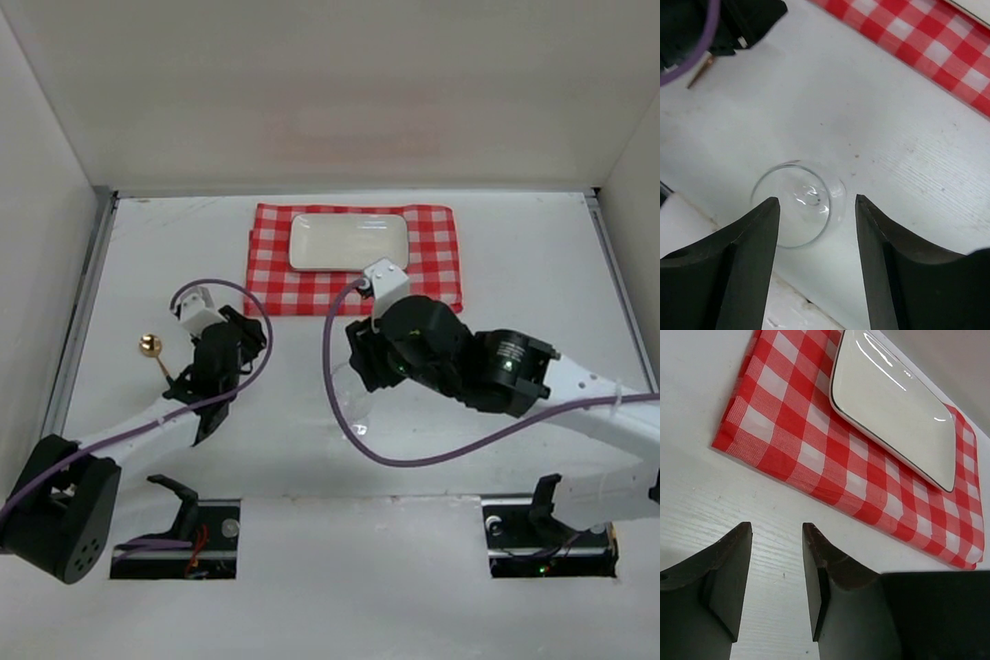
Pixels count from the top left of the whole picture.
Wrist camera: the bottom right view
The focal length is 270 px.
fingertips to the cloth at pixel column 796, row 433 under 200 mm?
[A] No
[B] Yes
B
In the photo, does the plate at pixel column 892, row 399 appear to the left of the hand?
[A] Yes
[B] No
B
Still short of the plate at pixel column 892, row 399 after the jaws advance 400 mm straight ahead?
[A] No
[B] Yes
A
